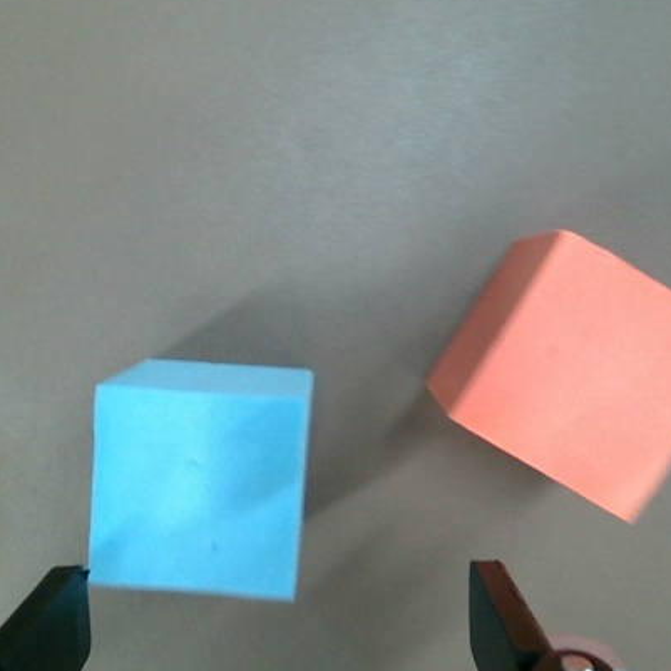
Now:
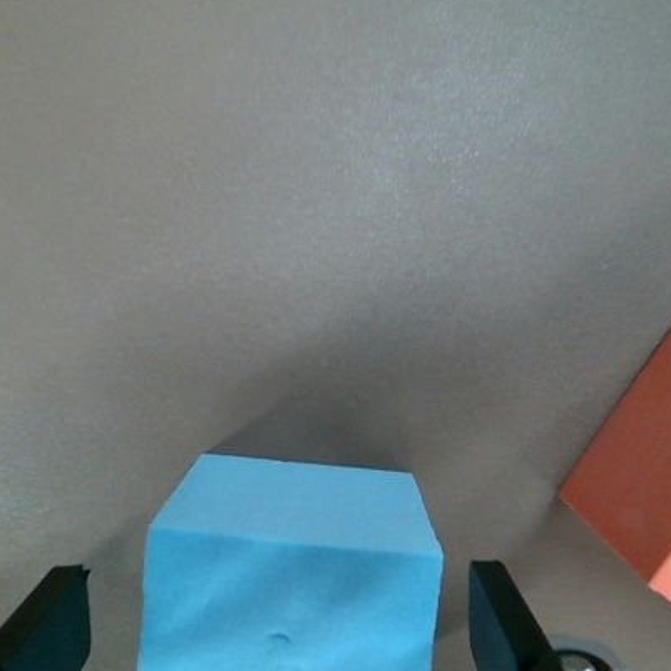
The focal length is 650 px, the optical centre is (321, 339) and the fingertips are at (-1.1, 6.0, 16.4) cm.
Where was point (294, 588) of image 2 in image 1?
[202, 427]
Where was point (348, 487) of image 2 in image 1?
[258, 376]
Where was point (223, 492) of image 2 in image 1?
[158, 374]
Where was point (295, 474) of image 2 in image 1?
[216, 368]
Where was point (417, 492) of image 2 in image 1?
[312, 380]
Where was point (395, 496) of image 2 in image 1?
[290, 376]
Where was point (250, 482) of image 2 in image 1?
[181, 372]
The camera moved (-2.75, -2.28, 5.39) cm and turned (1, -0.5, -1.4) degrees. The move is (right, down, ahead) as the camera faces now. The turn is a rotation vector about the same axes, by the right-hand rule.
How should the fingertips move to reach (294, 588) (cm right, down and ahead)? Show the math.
In image 1: (202, 427)
Lens distortion: small
Corrected for the turn = (202, 427) rotated by (-1, 0.5, 1.4) degrees = (205, 436)
Shift in y = 436 - 588 = -152 px
Pixels from centre = 436 - 339 = 97 px
Depth = (focal length * move down - pixels from centre * move ahead) / shift = (650 * (-2.28) - 97 * 5.39) / (-152) = (-1482 - 522.83) / (-152) = -2004.83 / (-152) = 13.2 cm
Right of the camera = (x - centre x) * depth / focal length = (294 - 321) * 13.2 / 650 = -0.5 cm
Down from the camera = (y - centre y) * depth / focal length = (588 - 339) * 13.2 / 650 = 5.1 cm
From the fingertips = (right, down, depth) - fingertips = (-0.5, 5.1, 13.2) - (-1.1, 6.0, 16.4) = (0.6, -0.9, -3.2) cm
Between the fingers? maybe
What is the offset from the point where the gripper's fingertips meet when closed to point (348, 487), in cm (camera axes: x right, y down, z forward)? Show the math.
In image 1: (258, 376)
Lens distortion: small
Corrected for the turn = (258, 376) rotated by (-1, 0.5, 1.4) degrees = (263, 386)
Shift in y = 386 - 487 = -101 px
Pixels from centre = 386 - 339 = 47 px
Depth = (focal length * move down - pixels from centre * move ahead) / shift = (650 * (-2.28) - 47 * 5.39) / (-101) = (-1482 - 253.33) / (-101) = -1735.33 / (-101) = 17.2 cm
Right of the camera = (x - centre x) * depth / focal length = (348 - 321) * 17.2 / 650 = 0.7 cm
Down from the camera = (y - centre y) * depth / focal length = (487 - 339) * 17.2 / 650 = 3.9 cm
From the fingertips = (right, down, depth) - fingertips = (0.7, 3.9, 17.2) - (-1.1, 6.0, 16.4) = (1.8, -2.1, 0.8) cm
Between the fingers? no
